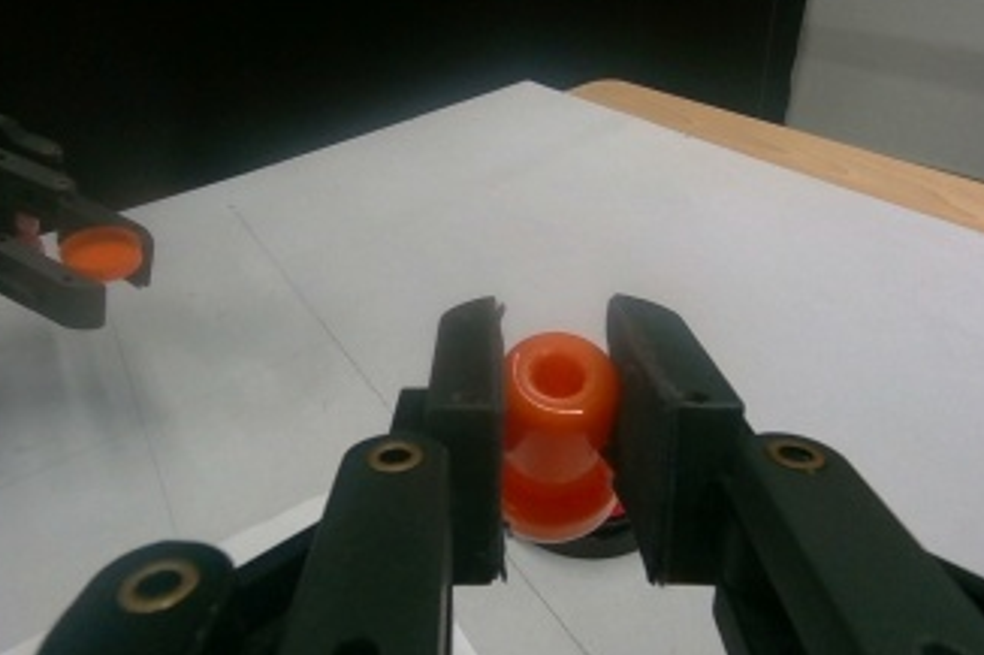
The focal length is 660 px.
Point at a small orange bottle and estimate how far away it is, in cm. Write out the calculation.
Location: (562, 378)
Endpoints: (557, 542), (562, 334)
Span in the image = √((562 - 557)² + (542 - 334)²) = 208 px
True span ≈ 3.1 cm
Depth = focal length × true span / span in the image = 660 × 3.1 / 208 = 9.8 cm
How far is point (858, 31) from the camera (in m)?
1.475
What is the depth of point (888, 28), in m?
1.420
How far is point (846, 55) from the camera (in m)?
1.516
